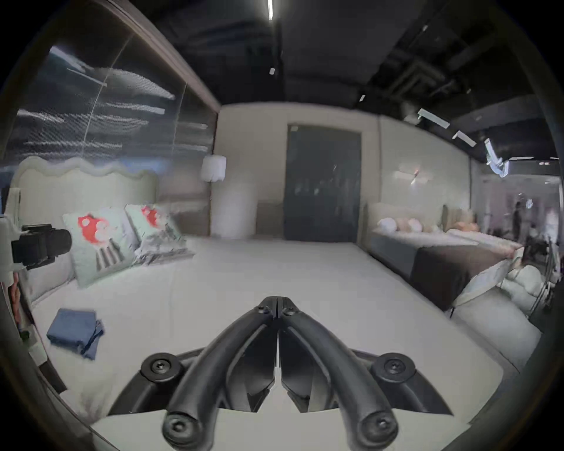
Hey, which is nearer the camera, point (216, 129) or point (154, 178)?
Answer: point (154, 178)
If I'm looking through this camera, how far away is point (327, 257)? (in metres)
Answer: 1.08
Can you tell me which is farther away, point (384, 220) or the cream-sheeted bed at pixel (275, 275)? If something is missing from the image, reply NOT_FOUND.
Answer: point (384, 220)
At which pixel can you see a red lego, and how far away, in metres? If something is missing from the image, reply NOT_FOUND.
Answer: NOT_FOUND
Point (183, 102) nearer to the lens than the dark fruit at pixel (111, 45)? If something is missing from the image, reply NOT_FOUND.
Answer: NOT_FOUND
